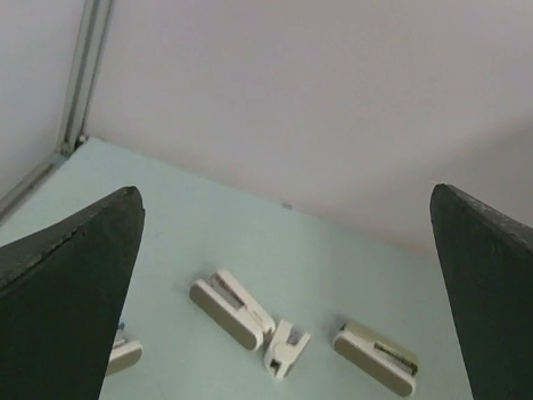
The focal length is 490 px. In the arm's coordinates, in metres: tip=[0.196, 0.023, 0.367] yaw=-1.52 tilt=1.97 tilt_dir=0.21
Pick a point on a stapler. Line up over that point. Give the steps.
Stapler: at (218, 294)
Where the gripper would land: below the image
Offset right in the image: about 0.036 m
Offset up in the image: about 0.297 m
Image right, in the arm's axes = (cos(yaw), sin(yaw)) = (cos(-1.52), sin(-1.52)) = (0.051, -0.999)
Image up, in the arm's axes = (-sin(yaw), cos(yaw)) = (0.999, 0.051)
Move = offset right * image right + offset up * image up = 0.036 * (0.051, -0.999) + 0.297 * (0.999, 0.051) = (0.299, -0.021) m
New position = tip + move = (0.196, 0.023) + (0.299, -0.021) = (0.495, 0.002) m
Length of the move = sqrt(0.299^2 + (-0.021)^2) = 0.300 m
Lined up before moving (within 0.02 m)? 0.300 >= 0.02, so no
